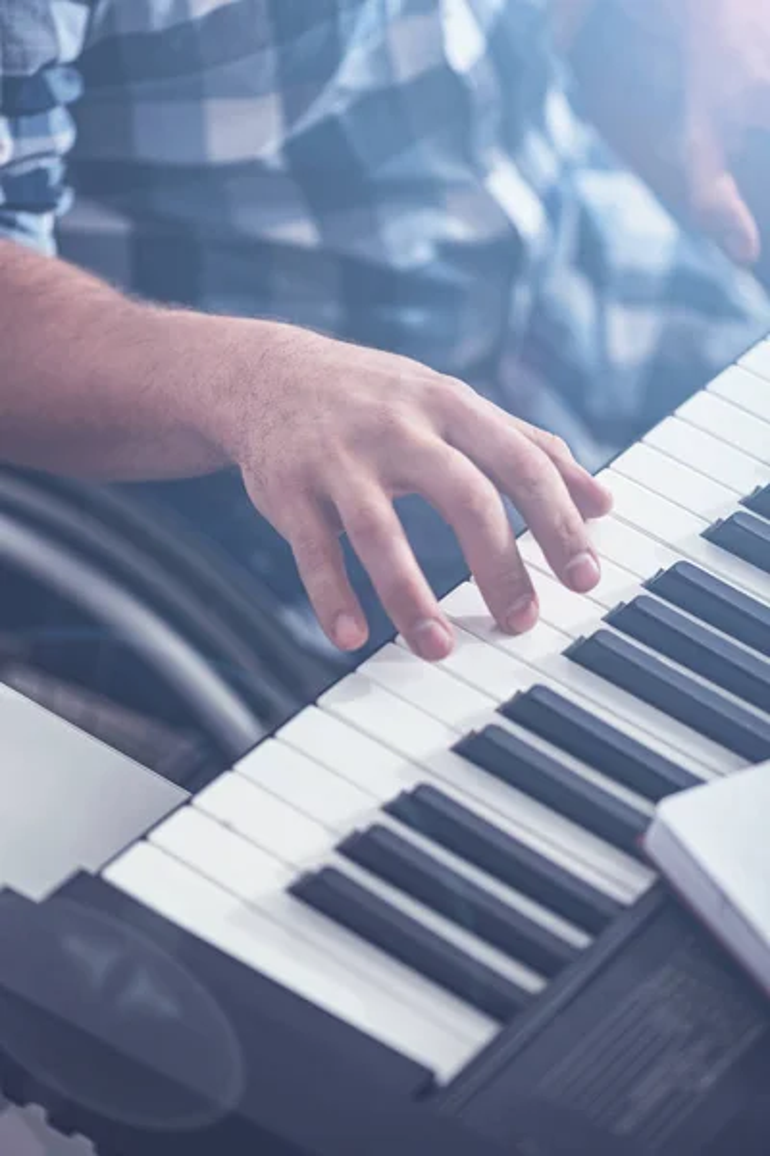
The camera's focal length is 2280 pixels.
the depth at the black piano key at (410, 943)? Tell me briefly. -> Close to 0.747 m.
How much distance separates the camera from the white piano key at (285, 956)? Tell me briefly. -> That's 0.741 m.
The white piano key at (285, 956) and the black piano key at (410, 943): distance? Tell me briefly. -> Roughly 0.041 m.
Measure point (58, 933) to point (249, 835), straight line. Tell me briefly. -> The distance is about 0.079 m.
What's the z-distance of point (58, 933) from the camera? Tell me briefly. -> Roughly 0.724 m from the viewpoint.
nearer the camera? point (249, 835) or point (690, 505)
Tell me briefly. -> That would be point (249, 835).
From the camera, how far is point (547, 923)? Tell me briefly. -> Estimated at 0.761 m.
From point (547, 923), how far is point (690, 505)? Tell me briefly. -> Close to 0.230 m.
